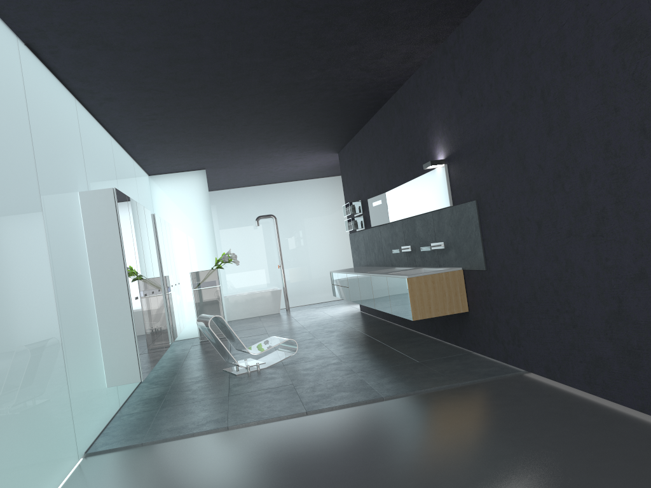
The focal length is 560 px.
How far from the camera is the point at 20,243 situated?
4.32m

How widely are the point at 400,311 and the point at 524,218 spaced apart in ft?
7.97

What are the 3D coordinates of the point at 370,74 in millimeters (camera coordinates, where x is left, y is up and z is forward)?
(-609, 2436, 7555)

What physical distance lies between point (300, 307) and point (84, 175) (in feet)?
34.5

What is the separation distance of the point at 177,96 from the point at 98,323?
3.06 metres

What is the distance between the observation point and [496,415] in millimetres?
4651

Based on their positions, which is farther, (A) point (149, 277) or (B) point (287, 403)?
(A) point (149, 277)

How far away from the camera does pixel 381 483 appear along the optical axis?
3.66 m

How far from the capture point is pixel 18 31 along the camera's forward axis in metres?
4.89

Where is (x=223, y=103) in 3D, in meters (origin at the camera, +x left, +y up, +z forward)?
(1.44, 2.15, 7.93)

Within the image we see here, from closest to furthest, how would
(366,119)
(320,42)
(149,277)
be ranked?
(320,42)
(149,277)
(366,119)

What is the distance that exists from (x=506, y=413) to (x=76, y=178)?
508cm

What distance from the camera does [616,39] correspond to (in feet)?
12.8

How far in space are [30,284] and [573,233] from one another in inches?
173

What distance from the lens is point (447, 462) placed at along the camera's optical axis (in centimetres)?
384

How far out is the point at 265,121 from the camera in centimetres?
926

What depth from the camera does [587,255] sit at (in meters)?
4.56

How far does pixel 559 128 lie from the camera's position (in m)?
4.68

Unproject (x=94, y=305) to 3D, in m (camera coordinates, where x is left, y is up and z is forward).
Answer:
(2.58, -0.55, 6.28)

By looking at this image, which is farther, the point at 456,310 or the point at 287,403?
the point at 456,310

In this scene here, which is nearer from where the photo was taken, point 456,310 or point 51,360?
point 51,360

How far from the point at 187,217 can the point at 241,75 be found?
6.43 metres

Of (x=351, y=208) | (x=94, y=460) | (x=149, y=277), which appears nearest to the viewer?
(x=94, y=460)
